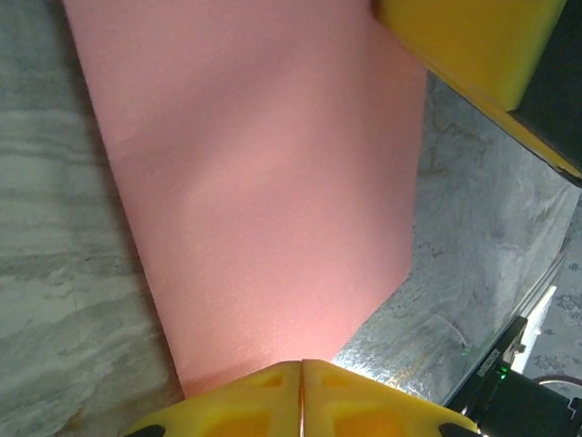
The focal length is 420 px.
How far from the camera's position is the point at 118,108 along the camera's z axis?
6.1cm

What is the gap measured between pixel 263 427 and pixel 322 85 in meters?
0.069

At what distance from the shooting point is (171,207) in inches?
2.89

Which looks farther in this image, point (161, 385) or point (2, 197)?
point (161, 385)

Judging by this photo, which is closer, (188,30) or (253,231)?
(188,30)

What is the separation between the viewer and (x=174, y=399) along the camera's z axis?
0.295 feet

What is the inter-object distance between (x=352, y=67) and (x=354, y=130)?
0.016 metres

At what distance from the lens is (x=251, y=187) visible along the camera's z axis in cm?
8.6

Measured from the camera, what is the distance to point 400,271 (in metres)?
0.159

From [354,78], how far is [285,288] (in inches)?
2.14

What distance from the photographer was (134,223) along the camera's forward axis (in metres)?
0.069

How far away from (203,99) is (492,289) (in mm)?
278

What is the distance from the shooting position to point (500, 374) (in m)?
0.352

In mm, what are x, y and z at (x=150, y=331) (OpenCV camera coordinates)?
(-27, 21, 79)

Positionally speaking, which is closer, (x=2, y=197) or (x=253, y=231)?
(x=2, y=197)

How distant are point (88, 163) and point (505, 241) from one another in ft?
0.895

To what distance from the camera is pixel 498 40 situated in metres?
0.076

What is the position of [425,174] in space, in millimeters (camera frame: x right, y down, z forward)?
(47, -15, 147)

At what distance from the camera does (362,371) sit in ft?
0.538

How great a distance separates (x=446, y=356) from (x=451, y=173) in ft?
0.474

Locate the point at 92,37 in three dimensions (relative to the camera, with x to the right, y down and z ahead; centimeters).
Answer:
(-2.6, -2.4, 5.6)

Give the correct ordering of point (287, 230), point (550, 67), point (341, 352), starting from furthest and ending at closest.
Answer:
1. point (341, 352)
2. point (287, 230)
3. point (550, 67)

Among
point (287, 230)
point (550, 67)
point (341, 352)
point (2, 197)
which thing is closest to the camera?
point (2, 197)
